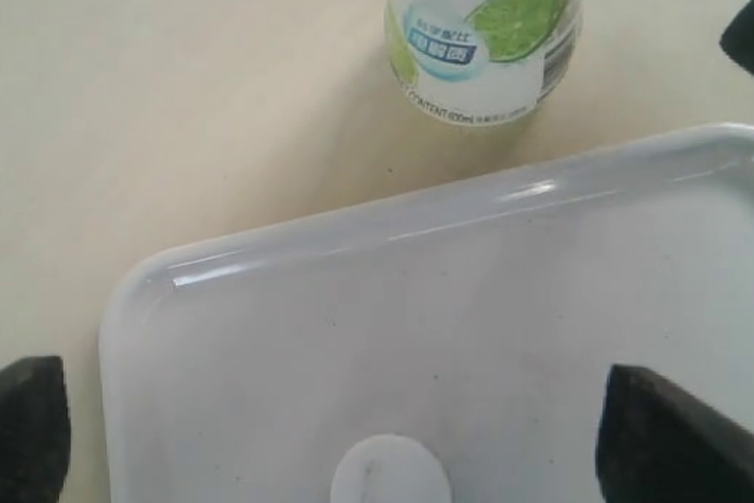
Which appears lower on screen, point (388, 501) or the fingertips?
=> Point (388, 501) is lower in the 2D image.
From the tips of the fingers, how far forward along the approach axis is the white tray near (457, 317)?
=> About 12.7 cm along the axis.
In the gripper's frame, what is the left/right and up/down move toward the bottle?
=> Translate 3.9 cm right and 5.8 cm up.
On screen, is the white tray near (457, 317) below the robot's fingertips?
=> Nope.
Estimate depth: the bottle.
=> Close to 19.3 cm.
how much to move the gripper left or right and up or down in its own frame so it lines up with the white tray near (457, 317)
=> Move 4.3 cm right and 4.9 cm down.
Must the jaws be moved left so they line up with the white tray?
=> nope
